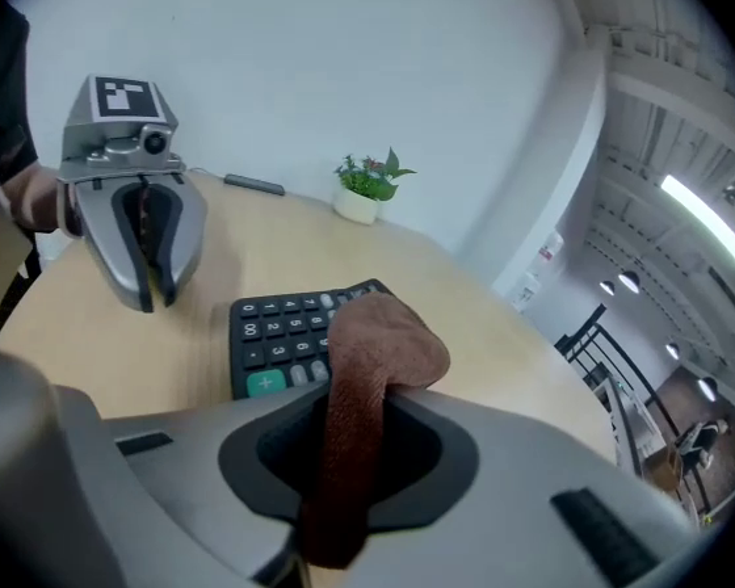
Seen from the camera, the spot at (188, 242) lies at a depth of 93 mm.
Seen from the camera, the spot at (345, 221) lies at a depth of 514 mm.
Seen from the camera, the spot at (397, 402) lies at a depth of 78 mm.
Seen from the camera, the spot at (474, 246) lies at a depth of 1225 mm.
Seen from the camera, the spot at (361, 357) lies at a depth of 95 mm.
